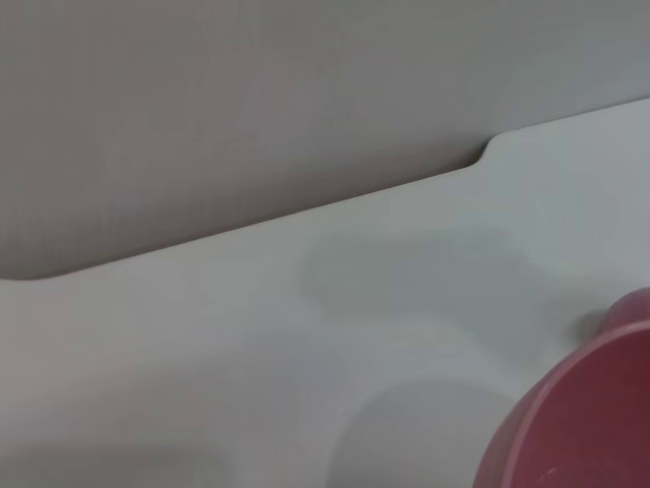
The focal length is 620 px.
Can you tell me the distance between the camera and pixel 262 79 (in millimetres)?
323

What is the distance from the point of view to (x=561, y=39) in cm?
44.5

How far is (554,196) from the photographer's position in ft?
1.50

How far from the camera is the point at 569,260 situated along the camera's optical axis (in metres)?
0.41

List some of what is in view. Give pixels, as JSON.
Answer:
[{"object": "pink bowl", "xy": [589, 428]}]

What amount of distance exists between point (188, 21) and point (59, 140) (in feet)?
0.26

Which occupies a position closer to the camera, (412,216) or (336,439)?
(336,439)

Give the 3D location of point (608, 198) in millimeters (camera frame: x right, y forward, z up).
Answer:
(218, 470, 36)

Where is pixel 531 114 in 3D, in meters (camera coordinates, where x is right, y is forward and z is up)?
(0.171, 0.501, 0.106)

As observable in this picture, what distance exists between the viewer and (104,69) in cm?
27.1

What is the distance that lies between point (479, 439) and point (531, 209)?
196 mm

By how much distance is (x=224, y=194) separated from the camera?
0.37 m

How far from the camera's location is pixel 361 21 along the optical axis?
33.0 cm

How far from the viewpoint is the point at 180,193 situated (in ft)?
1.15

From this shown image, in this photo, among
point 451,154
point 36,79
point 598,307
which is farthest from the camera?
point 451,154

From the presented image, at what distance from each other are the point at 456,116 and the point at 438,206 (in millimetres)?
74

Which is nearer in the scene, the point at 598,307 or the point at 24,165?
the point at 24,165

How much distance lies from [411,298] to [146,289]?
14.7 centimetres
